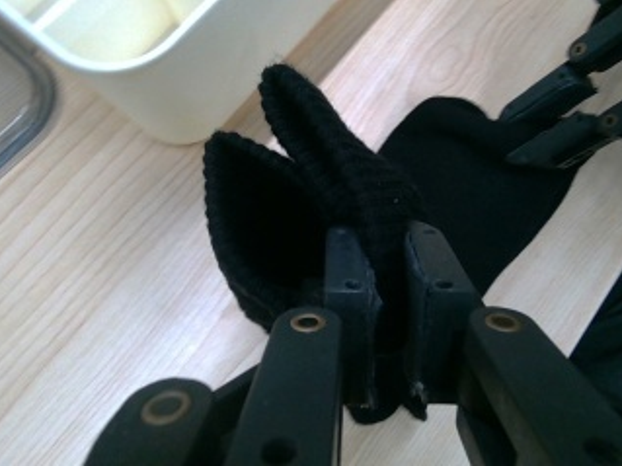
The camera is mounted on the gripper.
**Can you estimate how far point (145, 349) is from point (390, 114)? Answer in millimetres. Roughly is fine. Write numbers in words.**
one hundred sixty-four millimetres

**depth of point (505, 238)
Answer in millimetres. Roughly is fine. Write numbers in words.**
one hundred ninety-seven millimetres

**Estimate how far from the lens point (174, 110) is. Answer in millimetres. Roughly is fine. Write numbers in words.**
one hundred seventy-eight millimetres

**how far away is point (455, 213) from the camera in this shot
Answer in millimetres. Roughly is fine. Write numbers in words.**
one hundred ninety-eight millimetres

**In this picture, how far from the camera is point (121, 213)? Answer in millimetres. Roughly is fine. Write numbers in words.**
two hundred nine millimetres

